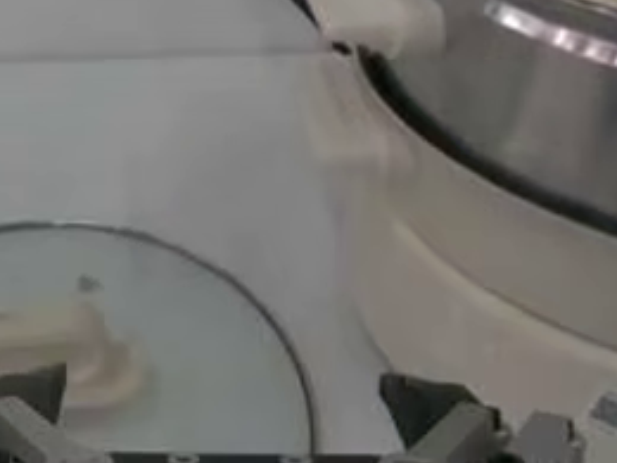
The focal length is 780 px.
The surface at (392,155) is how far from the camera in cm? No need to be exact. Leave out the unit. 35
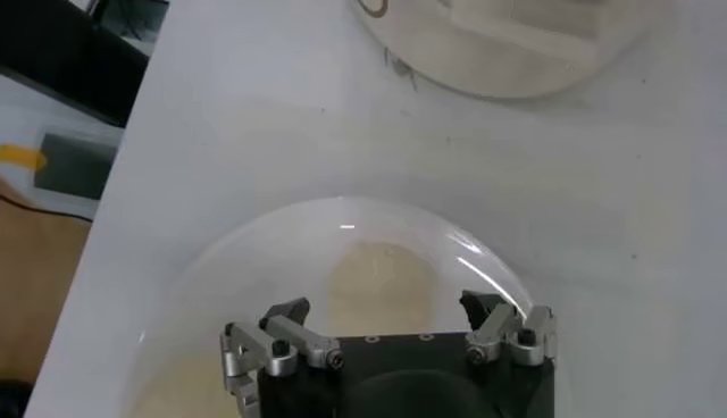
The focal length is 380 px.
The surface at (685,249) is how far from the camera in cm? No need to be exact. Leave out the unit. 33
